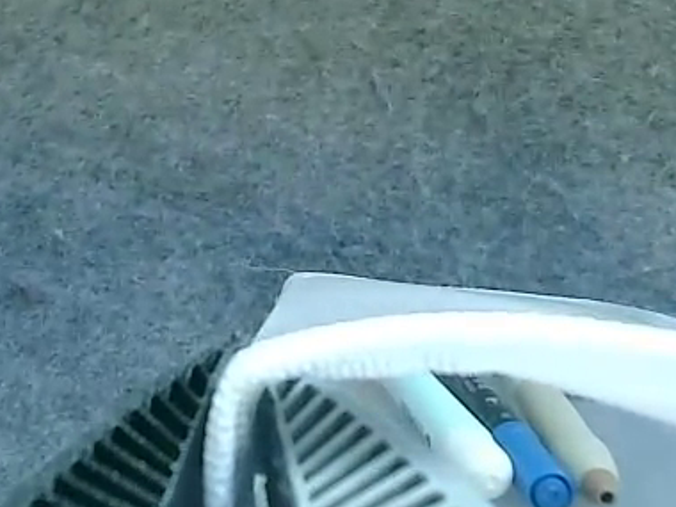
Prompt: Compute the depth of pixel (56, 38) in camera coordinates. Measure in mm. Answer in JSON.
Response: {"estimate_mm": 332}

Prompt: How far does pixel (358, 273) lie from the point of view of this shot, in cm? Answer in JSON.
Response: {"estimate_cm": 29.5}

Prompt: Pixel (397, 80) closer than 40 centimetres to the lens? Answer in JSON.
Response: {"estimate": true}

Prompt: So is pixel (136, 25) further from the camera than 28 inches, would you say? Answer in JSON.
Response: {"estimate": false}

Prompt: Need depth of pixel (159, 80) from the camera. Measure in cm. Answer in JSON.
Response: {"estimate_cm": 32.6}

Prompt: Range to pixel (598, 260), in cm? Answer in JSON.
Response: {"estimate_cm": 29.8}

